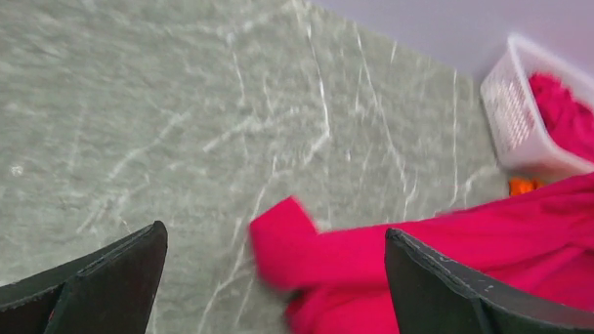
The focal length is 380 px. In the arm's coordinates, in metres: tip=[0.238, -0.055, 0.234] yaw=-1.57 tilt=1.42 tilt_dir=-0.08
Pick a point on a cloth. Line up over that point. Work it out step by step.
Cloth: pixel (339, 312)
Spot straight below the gripper: (161, 325)
Gap right in the picture ≈ 0.157 m
Gap up in the picture ≈ 0.022 m
Picture right, in the arm's axes = (cos(yaw), sin(yaw)) = (cos(-1.57), sin(-1.57)) = (0.001, -1.000)
Picture up, in the arm's axes = (-sin(yaw), cos(yaw)) = (1.000, 0.001)
Move = gap right × picture right + gap up × picture up = 0.157 × (0.001, -1.000) + 0.022 × (1.000, 0.001) = (0.022, -0.157) m
Goal = tip + move = (0.238, -0.055) + (0.022, -0.157) = (0.260, -0.212) m
Length of the move = √(0.022² + (-0.157)²) = 0.159 m
Lined up before moving (within 0.02 m)? 0.159 ≥ 0.02, so no
